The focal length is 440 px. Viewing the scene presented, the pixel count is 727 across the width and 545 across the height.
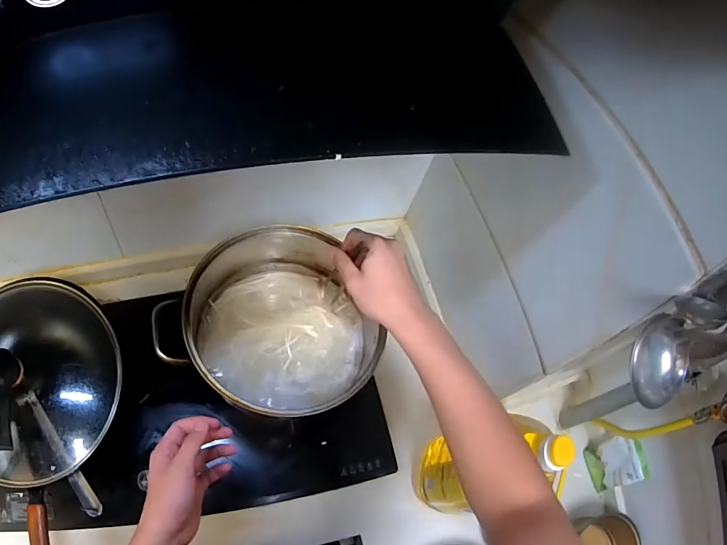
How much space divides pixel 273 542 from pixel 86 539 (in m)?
0.348

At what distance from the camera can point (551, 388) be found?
87.1 centimetres

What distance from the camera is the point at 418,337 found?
45.4cm

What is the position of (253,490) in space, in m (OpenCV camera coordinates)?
(-0.172, 0.370, 0.669)

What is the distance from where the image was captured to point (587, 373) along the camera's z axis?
900 mm

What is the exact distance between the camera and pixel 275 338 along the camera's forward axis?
0.663 m

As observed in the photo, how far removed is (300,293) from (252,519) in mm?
394

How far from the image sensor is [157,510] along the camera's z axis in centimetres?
33.8

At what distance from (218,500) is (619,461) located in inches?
32.42

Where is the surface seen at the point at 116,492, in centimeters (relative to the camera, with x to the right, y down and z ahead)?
(-40.5, 38.0, 59.9)

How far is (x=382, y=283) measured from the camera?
0.470 metres

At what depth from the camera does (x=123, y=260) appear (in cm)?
76.5

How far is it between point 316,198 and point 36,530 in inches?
30.69

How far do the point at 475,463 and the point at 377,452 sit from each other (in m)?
0.396

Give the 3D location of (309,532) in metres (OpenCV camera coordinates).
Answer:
(-0.070, 0.444, 0.663)

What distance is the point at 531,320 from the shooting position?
63.1cm

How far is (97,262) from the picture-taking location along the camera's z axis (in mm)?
738

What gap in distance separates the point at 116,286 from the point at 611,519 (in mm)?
1197
